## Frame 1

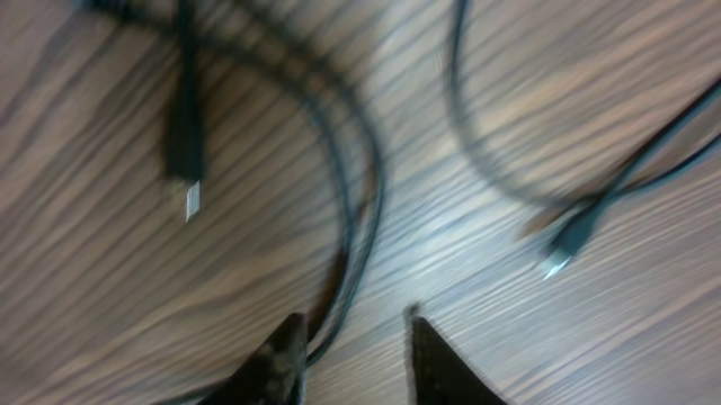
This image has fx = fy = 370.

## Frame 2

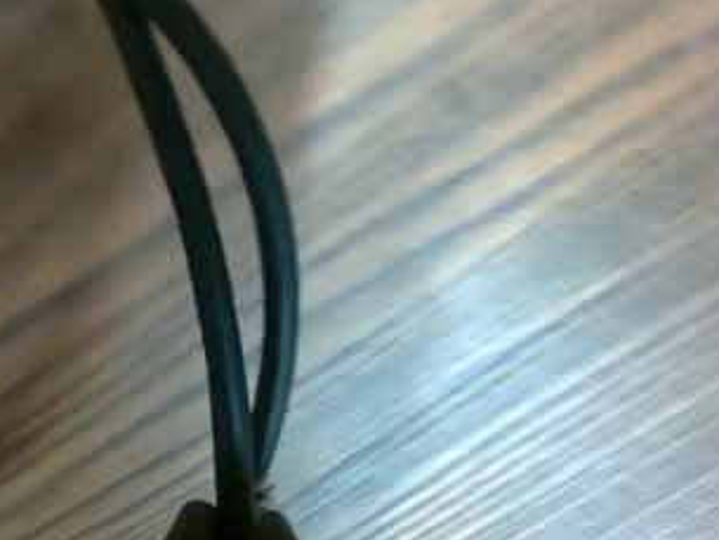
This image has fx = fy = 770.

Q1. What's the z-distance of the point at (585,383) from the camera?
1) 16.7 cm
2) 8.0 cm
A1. 1)

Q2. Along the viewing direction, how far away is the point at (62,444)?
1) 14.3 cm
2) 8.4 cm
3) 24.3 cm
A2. 1)

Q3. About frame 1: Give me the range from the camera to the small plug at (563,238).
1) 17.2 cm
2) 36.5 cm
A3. 1)

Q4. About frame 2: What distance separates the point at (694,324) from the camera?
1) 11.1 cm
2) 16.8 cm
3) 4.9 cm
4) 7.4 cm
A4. 2)

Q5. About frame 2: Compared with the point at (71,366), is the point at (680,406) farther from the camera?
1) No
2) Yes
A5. 2)

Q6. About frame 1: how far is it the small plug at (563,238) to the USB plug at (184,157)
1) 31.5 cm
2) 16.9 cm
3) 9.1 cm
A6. 2)

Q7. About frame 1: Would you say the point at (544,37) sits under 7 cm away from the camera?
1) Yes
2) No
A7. 2)

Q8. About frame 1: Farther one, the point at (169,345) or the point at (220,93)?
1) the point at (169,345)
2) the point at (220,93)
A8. 1)

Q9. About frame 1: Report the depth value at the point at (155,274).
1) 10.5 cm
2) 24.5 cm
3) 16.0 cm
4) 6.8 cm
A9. 3)

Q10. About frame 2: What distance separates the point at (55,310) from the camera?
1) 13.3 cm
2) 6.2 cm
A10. 1)

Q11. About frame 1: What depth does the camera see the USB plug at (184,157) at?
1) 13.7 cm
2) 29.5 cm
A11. 1)

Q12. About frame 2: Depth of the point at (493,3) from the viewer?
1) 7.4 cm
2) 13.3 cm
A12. 2)

